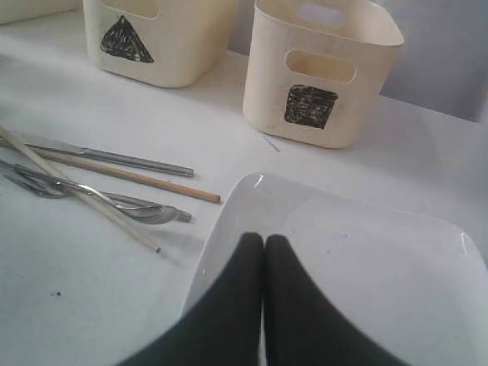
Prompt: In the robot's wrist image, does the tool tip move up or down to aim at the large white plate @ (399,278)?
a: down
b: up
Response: a

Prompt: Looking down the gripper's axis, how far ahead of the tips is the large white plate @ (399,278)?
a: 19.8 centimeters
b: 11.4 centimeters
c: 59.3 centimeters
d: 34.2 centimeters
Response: a

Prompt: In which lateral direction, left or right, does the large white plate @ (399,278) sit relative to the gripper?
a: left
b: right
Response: b

